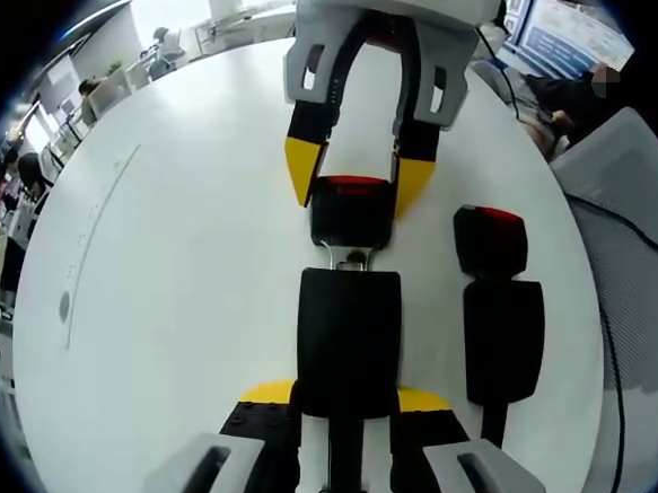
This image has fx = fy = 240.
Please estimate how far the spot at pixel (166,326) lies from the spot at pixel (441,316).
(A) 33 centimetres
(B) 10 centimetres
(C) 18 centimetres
C
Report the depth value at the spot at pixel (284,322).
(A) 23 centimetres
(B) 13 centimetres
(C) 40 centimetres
B
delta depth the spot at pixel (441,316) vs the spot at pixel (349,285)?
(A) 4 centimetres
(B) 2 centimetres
B
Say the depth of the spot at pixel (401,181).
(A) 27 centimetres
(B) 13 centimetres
B
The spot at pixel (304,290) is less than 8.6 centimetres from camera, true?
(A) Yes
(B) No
B
